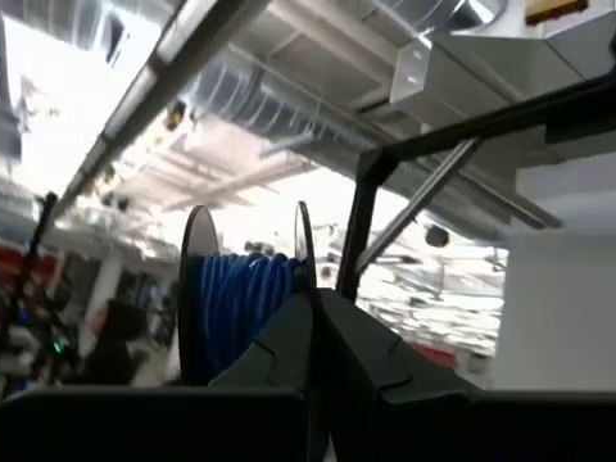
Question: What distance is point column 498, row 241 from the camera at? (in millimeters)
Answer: 3848 millimeters, roughly.

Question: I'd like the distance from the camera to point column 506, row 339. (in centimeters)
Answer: Somewhere near 352.8 centimeters.

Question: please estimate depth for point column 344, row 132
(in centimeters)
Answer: 304.5 centimeters from the camera.

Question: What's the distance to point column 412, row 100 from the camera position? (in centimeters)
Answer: It's about 206.3 centimeters away.

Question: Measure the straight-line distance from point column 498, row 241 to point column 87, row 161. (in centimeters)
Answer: Best guess: 360.5 centimeters.

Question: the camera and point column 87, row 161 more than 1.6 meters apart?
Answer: yes

